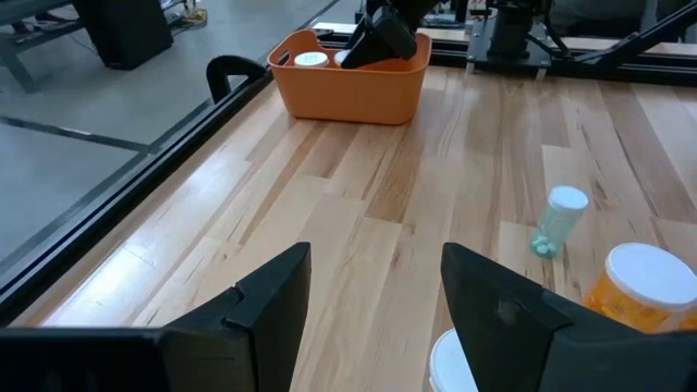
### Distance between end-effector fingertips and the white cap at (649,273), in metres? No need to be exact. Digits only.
0.20

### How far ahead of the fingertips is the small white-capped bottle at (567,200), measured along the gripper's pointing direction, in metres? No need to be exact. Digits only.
0.15

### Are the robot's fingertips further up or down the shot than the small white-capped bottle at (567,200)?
down

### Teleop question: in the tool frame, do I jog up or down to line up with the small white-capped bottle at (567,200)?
down

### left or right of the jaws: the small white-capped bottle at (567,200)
right

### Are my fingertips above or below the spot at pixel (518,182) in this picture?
below

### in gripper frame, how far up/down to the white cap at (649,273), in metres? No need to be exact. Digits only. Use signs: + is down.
0.06

